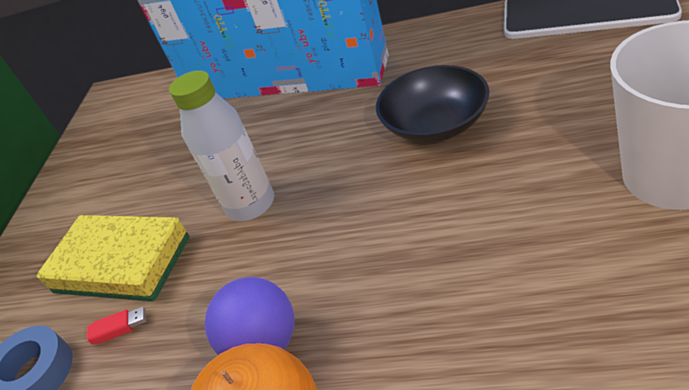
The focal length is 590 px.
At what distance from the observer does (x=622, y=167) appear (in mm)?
410

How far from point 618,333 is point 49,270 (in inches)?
16.27

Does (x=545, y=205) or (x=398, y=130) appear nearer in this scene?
(x=545, y=205)

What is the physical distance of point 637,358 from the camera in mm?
330

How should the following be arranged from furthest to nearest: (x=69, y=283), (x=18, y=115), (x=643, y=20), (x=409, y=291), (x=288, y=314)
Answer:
(x=18, y=115)
(x=643, y=20)
(x=69, y=283)
(x=409, y=291)
(x=288, y=314)

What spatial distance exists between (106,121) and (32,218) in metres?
0.15

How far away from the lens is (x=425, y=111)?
1.730 ft

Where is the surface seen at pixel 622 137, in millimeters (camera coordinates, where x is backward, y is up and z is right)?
(-384, 37, 181)

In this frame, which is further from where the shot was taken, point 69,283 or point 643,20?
point 643,20

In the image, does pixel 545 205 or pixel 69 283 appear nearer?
pixel 545 205

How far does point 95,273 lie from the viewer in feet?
1.48

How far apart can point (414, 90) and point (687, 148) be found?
24.5 cm

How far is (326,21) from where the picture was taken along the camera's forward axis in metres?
0.54

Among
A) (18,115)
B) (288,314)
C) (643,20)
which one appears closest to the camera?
(288,314)

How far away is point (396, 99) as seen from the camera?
0.53m

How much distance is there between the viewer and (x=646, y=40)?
38.4cm

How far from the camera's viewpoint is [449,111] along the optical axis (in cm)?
51.9

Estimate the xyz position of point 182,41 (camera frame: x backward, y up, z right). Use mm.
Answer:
(-590, 154, -162)

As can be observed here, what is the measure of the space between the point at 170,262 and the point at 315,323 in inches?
5.54

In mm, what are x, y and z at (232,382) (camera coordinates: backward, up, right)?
(-303, -96, -57)

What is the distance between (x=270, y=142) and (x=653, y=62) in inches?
12.74

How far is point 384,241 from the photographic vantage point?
43.6 cm

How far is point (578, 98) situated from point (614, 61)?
0.432 feet
